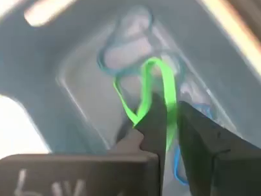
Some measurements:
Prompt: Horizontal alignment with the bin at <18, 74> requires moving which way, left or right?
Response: Left

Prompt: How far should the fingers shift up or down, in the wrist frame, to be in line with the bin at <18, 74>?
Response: 0.4 centimetres up

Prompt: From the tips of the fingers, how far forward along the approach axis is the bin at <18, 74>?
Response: 5.2 centimetres

